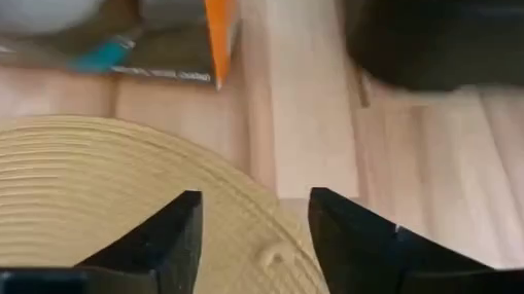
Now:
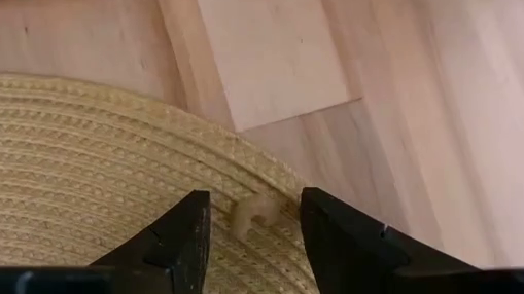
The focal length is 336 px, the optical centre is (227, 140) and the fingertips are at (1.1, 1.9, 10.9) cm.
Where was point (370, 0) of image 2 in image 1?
[386, 137]
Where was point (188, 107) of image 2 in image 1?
[251, 175]
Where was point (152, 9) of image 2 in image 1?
[244, 114]
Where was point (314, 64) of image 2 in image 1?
[339, 168]
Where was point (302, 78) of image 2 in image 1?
[329, 175]
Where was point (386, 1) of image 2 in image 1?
[397, 141]
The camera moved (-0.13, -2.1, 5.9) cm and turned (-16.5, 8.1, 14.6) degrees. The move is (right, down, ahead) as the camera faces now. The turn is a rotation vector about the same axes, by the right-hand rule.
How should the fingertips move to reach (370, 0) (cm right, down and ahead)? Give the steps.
In image 1: (386, 137)
Lens distortion: small
With the camera's turn undone = (386, 137) rotated by (16.5, -8.1, -14.6) degrees = (321, 6)
Disparity in x = 321 - 370 = -49 px
Pixels from centre = 321 - 227 = 94 px
Depth = (focal length × move right - pixels from centre × move ahead) / disparity = (336 × (-0.13) - 94 × 5.9) / (-49) = (-43.68 - 554.6) / (-49) = -598.28 / (-49) = 12.2 cm
Right of the camera = (x - centre x) × depth / focal length = (370 - 227) × 12.2 / 336 = 5.2 cm
Down from the camera = (y - centre y) × depth / focal length = (0 - 140) × 12.2 / 336 = -5.1 cm
Offset = (right, down, depth) - fingertips = (5.2, -5.1, 12.2) - (1.1, 1.9, 10.9) = (4.1, -7.0, 1.3) cm
Would the fingertips close on that exact spot? no
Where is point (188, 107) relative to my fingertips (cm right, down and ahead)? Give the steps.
In image 1: (251, 175)
Lens distortion: small
With the camera's turn undone = (251, 175) rotated by (16.5, -8.1, -14.6) degrees = (199, 77)
Disparity in y = 77 - 107 = -30 px
Pixels from centre = 77 - 140 = -63 px
Depth = (focal length × move down - pixels from centre × move ahead) / disparity = (336 × (-2.1) - (-63) × 5.9) / (-30) = (-705.6 - (-371.7)) / (-30) = -333.9 / (-30) = 11.1 cm
Right of the camera = (x - centre x) × depth / focal length = (188 - 227) × 11.1 / 336 = -1.3 cm
Down from the camera = (y - centre y) × depth / focal length = (107 - 140) × 11.1 / 336 = -1.1 cm
Offset = (right, down, depth) - fingertips = (-1.3, -1.1, 11.1) - (1.1, 1.9, 10.9) = (-2.4, -3.0, 0.2) cm
Would the fingertips close on that exact spot? no
